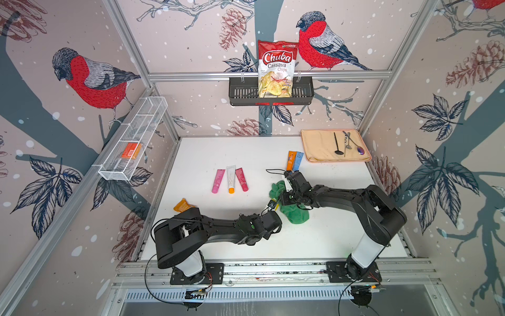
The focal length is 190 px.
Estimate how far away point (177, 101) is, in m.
1.09
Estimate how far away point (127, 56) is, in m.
0.84
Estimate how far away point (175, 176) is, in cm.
105.9
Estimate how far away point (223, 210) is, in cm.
93.9
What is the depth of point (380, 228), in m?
0.47
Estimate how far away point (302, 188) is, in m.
0.75
